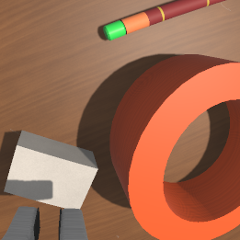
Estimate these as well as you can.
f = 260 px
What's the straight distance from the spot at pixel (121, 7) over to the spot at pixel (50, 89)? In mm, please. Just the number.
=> 65
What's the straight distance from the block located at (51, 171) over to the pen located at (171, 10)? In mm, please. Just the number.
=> 116
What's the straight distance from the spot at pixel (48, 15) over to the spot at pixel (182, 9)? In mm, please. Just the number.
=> 79
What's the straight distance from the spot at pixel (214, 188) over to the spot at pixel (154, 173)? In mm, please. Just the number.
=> 75
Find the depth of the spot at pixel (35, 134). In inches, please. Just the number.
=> 6.0
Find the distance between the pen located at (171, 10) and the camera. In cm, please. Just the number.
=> 14.1
